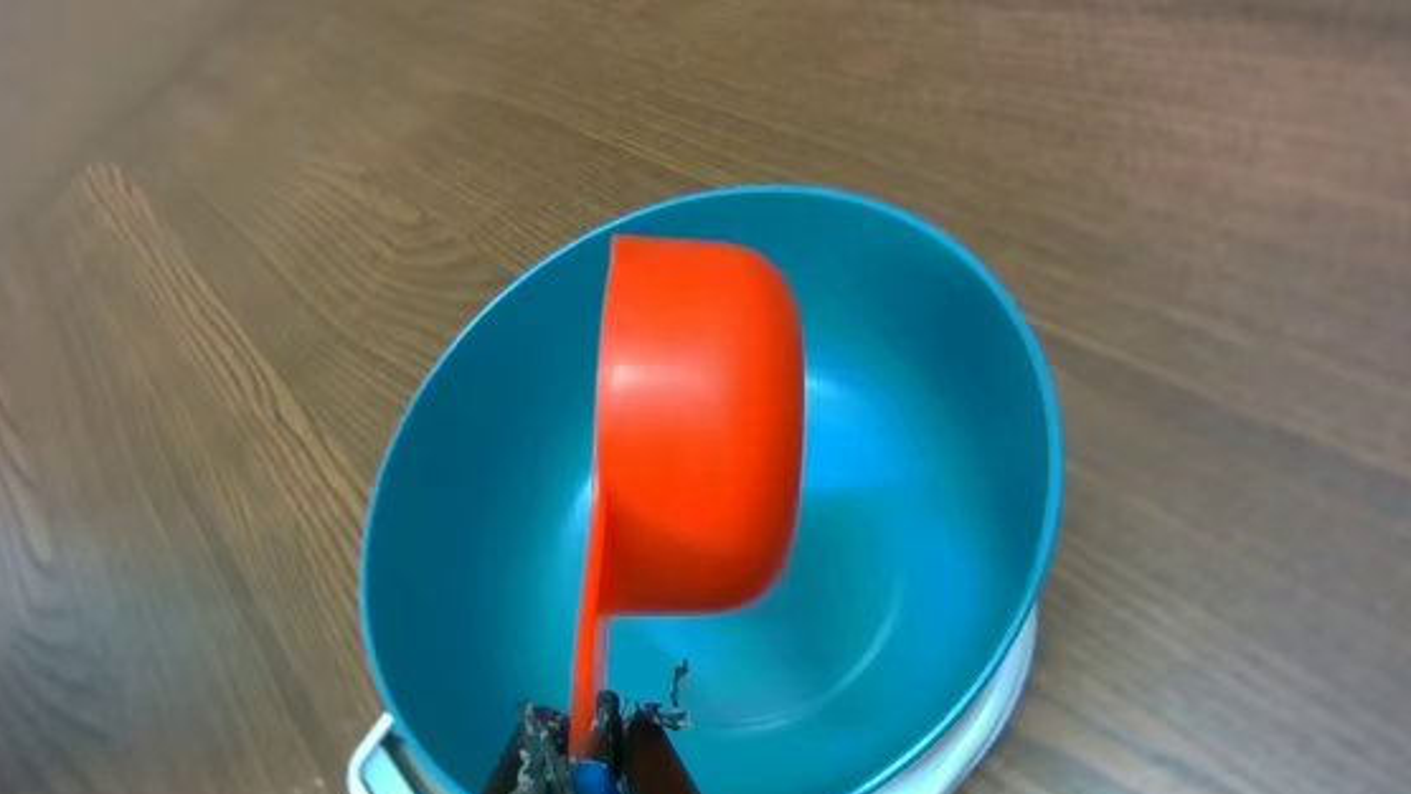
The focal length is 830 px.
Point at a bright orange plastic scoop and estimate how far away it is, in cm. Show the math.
Pixel: (701, 358)
Opposite edges: (595, 492), (795, 508)
Size in pixels = √((795 − 595)² + (508 − 492)²) = 201 px
True size ≈ 2.9 cm
Depth = focal length × true size ÷ size in pixels = 830 × 2.9 ÷ 201 = 12.0 cm
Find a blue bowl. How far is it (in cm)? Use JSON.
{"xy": [841, 670], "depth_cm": 21.1}
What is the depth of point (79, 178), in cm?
75.9
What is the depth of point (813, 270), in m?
0.227
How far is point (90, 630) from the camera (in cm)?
41.6
